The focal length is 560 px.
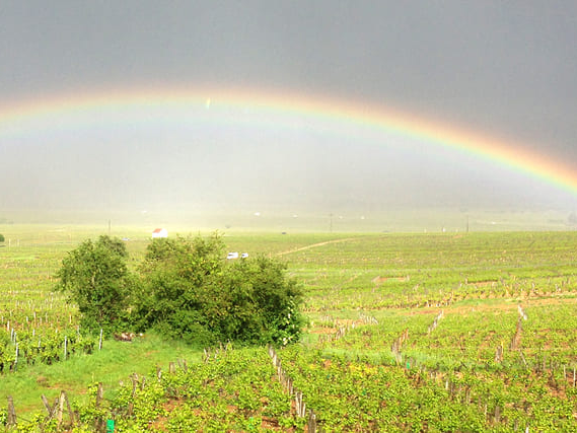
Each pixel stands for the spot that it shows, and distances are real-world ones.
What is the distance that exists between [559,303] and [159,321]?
124ft

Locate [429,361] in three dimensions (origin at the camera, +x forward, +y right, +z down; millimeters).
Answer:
(29265, 6738, 7206)

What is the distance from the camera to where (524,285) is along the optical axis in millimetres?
69939

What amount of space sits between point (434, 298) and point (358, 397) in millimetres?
43896

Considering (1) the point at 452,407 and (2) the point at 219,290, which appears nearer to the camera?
(1) the point at 452,407

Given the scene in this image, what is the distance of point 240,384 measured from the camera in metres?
20.3

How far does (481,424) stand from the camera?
1702cm

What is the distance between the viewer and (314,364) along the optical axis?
2627 centimetres

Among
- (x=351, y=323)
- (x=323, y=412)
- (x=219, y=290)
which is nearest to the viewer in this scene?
(x=323, y=412)

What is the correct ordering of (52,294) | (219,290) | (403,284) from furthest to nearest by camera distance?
(403,284) → (52,294) → (219,290)

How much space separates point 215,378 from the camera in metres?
21.9

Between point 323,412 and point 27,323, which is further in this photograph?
point 27,323

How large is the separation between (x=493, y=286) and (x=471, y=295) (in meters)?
8.10

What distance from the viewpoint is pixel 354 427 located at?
57.4ft

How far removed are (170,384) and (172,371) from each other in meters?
2.97

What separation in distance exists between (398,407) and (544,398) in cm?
639

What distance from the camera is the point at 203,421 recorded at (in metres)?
15.6

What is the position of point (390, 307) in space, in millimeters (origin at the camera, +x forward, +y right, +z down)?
(56808, 9549, 8923)

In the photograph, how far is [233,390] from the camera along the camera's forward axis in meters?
20.0

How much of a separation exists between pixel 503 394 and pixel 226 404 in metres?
10.1

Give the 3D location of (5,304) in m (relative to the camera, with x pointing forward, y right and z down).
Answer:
(46.34, -25.41, 8.02)

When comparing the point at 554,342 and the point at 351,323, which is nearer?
the point at 554,342

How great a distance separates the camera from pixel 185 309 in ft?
107
